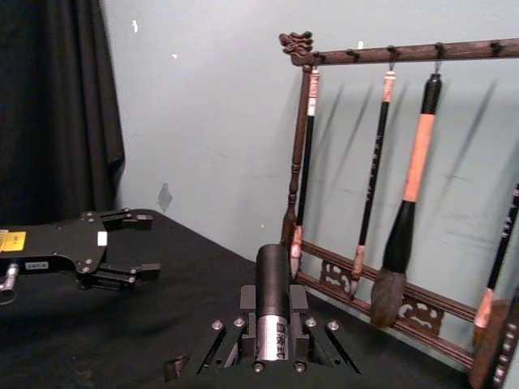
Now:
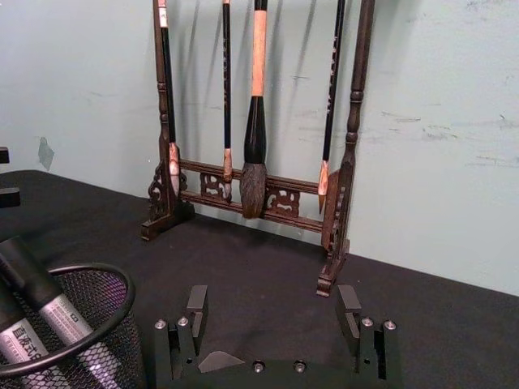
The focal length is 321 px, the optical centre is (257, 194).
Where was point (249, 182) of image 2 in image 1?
[386, 291]
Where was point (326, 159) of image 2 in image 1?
[492, 287]
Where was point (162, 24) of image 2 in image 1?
[310, 113]
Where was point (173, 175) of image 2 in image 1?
[294, 257]
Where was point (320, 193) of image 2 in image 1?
[478, 324]
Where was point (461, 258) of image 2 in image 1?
out of view
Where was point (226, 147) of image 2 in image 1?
[360, 243]
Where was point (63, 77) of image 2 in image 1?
[195, 135]
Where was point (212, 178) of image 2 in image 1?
[336, 268]
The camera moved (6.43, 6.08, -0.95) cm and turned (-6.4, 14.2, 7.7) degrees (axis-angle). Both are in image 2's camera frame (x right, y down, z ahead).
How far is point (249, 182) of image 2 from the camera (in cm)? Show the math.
In image 1: (386, 291)
Lens distortion: small
With the camera's turn undone = (386, 291) rotated by (6.4, -14.2, -7.7) degrees = (307, 237)
Disparity in x = 307 - 249 = 58 px
Pixels from centre = 307 - 257 = 50 px
Depth = (focal length × move right - pixels from centre × move ahead) / disparity = (321 × 6.43 - 50 × (-0.95)) / 58 = (2064.03 - (-47.5)) / 58 = 2111.53 / 58 = 36.4 cm
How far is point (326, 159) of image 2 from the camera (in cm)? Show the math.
In image 1: (492, 287)
Lens distortion: small
With the camera's turn undone = (492, 287) rotated by (6.4, -14.2, -7.7) degrees = (390, 217)
Disparity in x = 390 - 326 = 64 px
Pixels from centre = 390 - 257 = 133 px
Depth = (focal length × move right - pixels from centre × move ahead) / disparity = (321 × 6.43 - 133 × (-0.95)) / 64 = (2064.03 - (-126.35)) / 64 = 2190.38 / 64 = 34.2 cm
